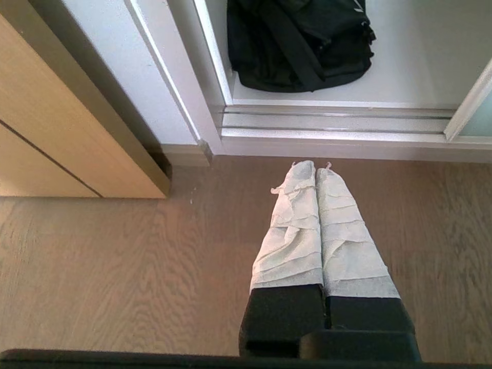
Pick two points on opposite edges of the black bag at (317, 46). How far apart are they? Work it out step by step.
Real size ≈ 34.0 cm
Edge pixels: (228, 46), (369, 46)
Apparent size = 369 - 228 = 141 px
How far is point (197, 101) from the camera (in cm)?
64.2
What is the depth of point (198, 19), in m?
0.592
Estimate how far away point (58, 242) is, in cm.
75.1
